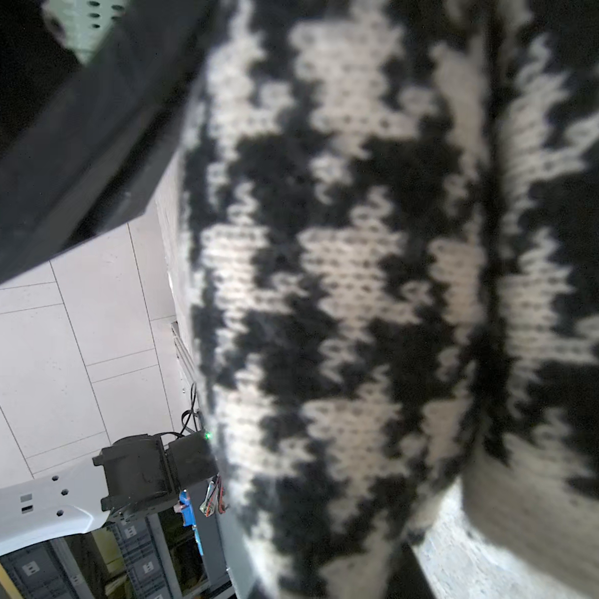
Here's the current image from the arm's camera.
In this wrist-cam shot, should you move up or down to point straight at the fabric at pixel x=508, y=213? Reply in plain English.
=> Direction: up.
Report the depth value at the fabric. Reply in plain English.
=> Around 5.9cm.
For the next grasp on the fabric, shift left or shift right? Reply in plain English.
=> The fabric? right.
